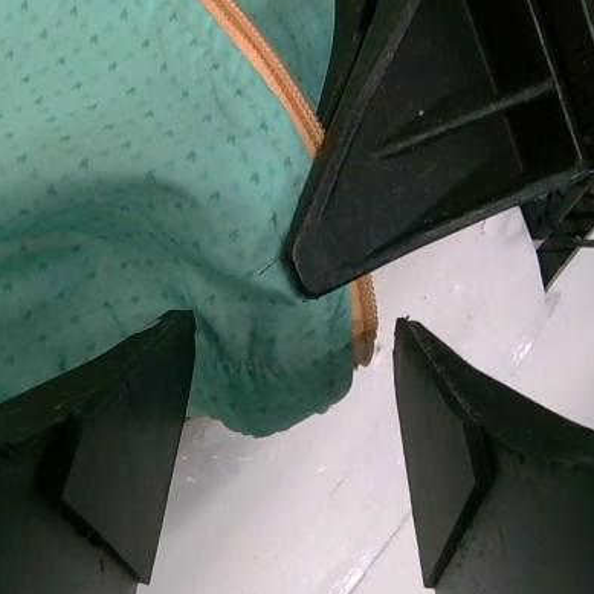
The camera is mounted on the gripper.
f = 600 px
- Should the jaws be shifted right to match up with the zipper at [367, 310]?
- Yes
